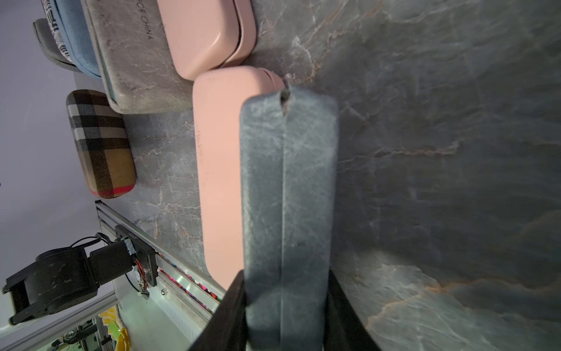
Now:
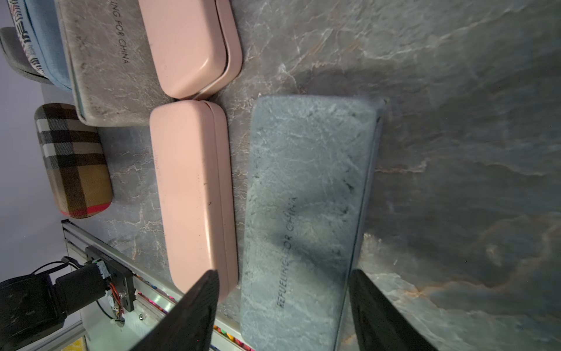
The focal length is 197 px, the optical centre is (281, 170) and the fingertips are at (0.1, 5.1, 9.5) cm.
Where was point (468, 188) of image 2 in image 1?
[510, 173]
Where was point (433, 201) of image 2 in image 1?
[465, 187]
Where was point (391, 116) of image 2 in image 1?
[418, 89]
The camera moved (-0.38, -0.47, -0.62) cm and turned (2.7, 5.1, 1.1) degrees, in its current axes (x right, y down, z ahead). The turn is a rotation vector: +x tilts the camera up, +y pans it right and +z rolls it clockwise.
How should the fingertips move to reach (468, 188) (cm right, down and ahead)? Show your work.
Same point in image 1: (510, 173)
Lens distortion: small
Corrected for the turn = (510, 173) rotated by (-2.7, -5.1, -1.1) degrees = (473, 178)
Shift in y = 178 - 188 = -10 px
Pixels from centre = 178 - 170 = 8 px
Depth = (focal length * move down - pixels from centre * move ahead) / shift = (197 * (-0.47) - 8 * (-0.62)) / (-10) = (-92.59 - (-4.96)) / (-10) = -87.63 / (-10) = 8.8 cm
Right of the camera = (x - centre x) * depth / focal length = (468 - 281) * 8.8 / 197 = 8.4 cm
Down from the camera = (y - centre y) * depth / focal length = (188 - 170) * 8.8 / 197 = 0.8 cm
Offset = (right, down, depth) - fingertips = (8.4, 0.8, 8.8) - (0.1, 5.1, 9.5) = (8.3, -4.3, -0.7) cm
Is that point where the fingertips would close? no
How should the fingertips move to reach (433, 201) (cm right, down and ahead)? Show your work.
Same point in image 1: (465, 187)
Lens distortion: small
Corrected for the turn = (465, 187) rotated by (-2.7, -5.1, -1.1) degrees = (436, 192)
Shift in y = 192 - 201 = -9 px, too small to triangulate
Estimated depth ≈ 10.0 cm
Right of the camera ≈ 7.7 cm
Down from the camera ≈ 1.4 cm
Offset = (right, down, depth) - fingertips = (7.7, 1.4, 10.0) - (0.1, 5.1, 9.5) = (7.6, -3.7, 0.5) cm
Is that point where the fingertips would close? no
